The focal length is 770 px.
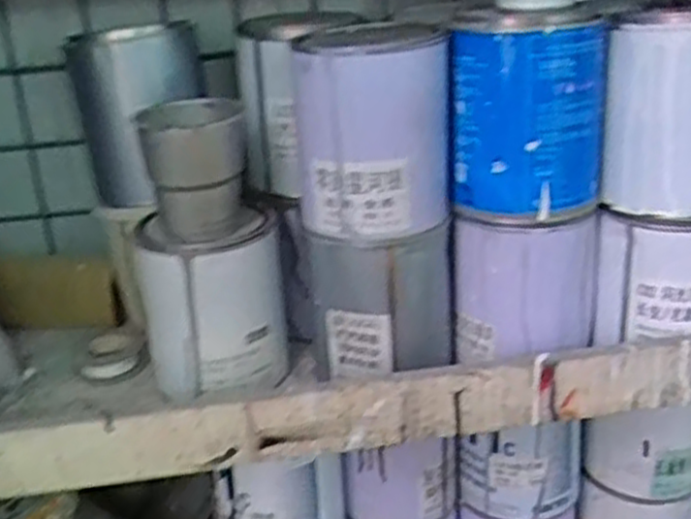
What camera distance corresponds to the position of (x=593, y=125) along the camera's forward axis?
0.516 m

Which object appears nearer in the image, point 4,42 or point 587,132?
point 587,132

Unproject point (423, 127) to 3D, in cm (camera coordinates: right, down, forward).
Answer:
(5.2, -8.8, 51.4)

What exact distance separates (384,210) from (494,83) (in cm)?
10.8

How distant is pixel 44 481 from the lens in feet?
1.690

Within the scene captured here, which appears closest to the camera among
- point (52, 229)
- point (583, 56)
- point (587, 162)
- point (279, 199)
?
point (583, 56)

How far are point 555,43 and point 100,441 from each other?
38.3cm

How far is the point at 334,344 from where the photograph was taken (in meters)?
0.580

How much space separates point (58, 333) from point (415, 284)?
0.336 m

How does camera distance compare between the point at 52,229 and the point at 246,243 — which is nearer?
the point at 246,243

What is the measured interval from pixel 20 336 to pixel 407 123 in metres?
0.425

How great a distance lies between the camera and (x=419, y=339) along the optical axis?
1.916ft

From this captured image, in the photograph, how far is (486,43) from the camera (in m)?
0.477

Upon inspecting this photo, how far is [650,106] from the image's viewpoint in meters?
0.549

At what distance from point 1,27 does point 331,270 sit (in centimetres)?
35.6

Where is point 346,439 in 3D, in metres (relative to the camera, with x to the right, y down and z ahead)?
(0.001, 0.123, 0.534)

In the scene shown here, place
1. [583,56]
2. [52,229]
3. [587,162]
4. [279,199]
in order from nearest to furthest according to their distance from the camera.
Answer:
[583,56] → [587,162] → [279,199] → [52,229]

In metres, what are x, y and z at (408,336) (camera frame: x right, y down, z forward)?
(0.047, 0.057, 0.574)

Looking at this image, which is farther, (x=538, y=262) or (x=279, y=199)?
(x=279, y=199)

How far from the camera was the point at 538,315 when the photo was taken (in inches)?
22.45

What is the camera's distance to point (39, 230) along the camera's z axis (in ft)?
2.436

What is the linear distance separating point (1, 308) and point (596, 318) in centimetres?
53.6

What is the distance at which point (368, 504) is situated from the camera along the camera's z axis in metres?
0.689
